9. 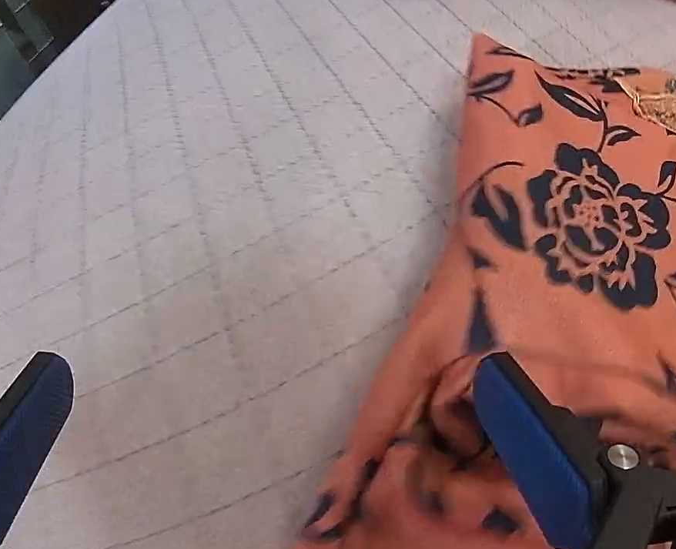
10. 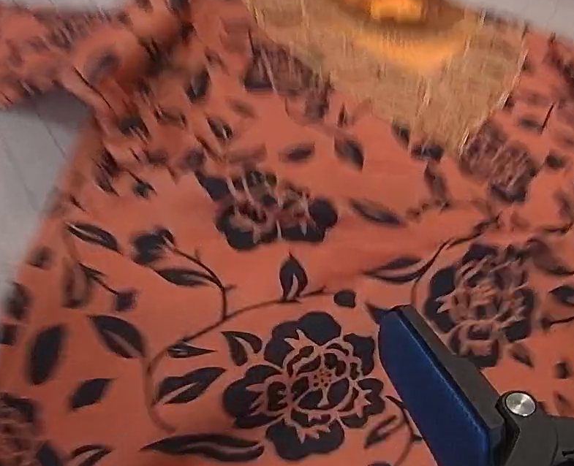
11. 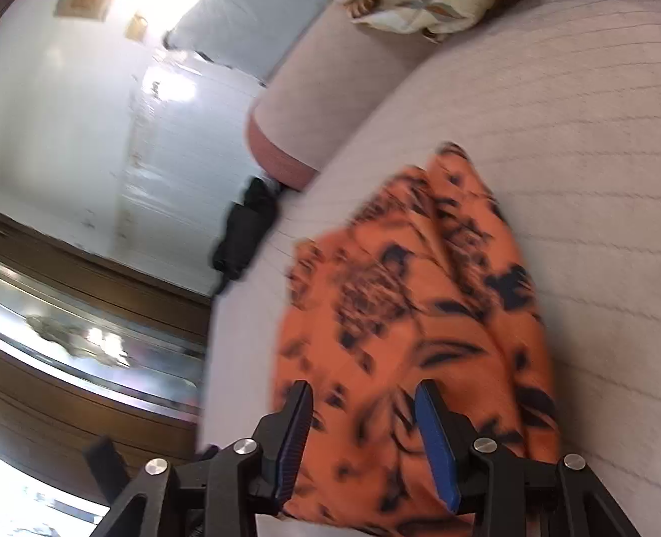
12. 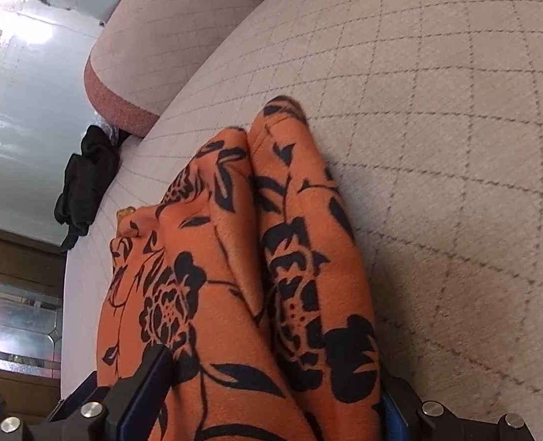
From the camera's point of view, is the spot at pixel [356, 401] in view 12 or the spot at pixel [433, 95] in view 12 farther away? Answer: the spot at pixel [433, 95] in view 12
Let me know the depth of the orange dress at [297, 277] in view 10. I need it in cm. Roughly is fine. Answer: 25 centimetres
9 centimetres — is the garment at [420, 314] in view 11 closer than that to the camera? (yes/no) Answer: no
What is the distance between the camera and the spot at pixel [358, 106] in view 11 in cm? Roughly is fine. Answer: 54 centimetres
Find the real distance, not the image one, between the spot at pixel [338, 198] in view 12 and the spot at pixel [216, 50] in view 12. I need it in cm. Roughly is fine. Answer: 44 centimetres
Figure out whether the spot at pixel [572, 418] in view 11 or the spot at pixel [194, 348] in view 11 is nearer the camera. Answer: the spot at pixel [572, 418] in view 11
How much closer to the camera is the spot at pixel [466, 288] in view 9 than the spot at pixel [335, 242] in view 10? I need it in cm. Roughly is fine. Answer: 9 centimetres
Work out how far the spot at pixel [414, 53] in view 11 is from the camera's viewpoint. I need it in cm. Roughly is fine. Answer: 44 centimetres
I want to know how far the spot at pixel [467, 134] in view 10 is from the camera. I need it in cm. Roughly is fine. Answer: 32 centimetres
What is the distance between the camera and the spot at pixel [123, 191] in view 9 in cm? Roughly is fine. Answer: 27 centimetres
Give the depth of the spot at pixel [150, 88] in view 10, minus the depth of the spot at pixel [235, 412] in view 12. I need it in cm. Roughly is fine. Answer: 23 centimetres
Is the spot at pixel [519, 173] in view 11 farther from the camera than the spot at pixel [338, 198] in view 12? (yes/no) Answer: yes
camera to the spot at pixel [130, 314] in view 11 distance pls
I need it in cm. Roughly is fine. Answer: 111 centimetres
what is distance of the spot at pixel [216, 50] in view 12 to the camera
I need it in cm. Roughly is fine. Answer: 44 centimetres
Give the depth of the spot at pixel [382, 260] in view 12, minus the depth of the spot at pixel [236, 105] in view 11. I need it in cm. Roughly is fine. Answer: -69 centimetres
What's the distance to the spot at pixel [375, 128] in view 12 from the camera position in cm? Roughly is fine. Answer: 15 centimetres
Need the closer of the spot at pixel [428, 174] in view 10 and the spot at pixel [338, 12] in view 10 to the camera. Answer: the spot at pixel [428, 174] in view 10
